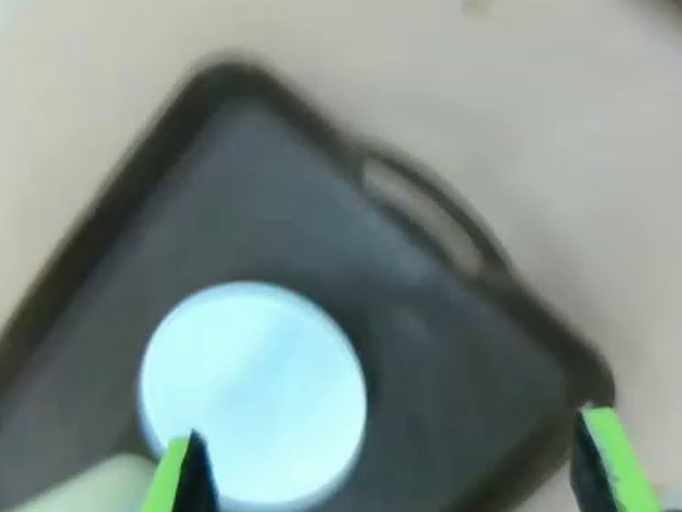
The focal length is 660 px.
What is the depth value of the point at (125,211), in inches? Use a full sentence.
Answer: Along the camera's viewing axis, the point at (125,211) is 14.6 in out.
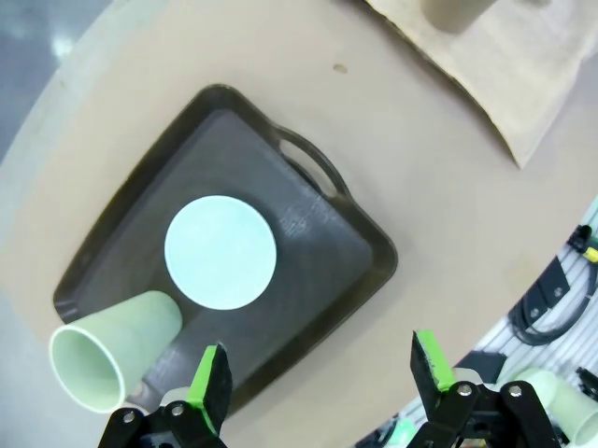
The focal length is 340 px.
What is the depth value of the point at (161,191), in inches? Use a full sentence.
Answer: Along the camera's viewing axis, the point at (161,191) is 14.9 in out.
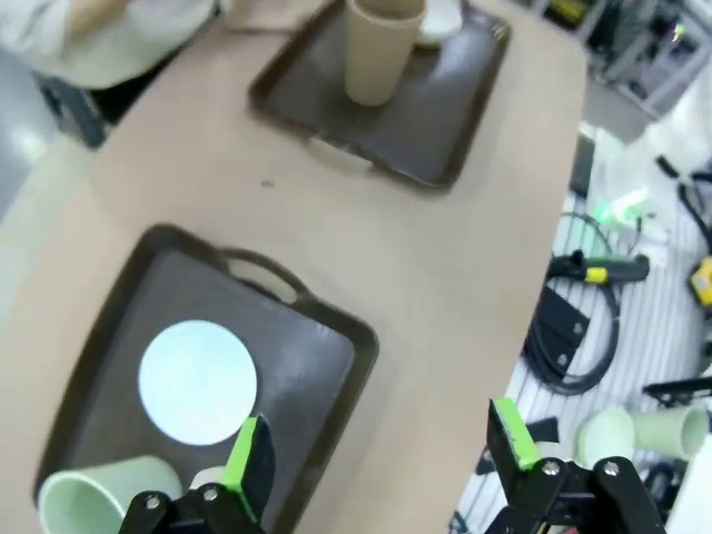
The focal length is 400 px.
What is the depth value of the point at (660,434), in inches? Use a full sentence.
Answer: Along the camera's viewing axis, the point at (660,434) is 18.7 in out.
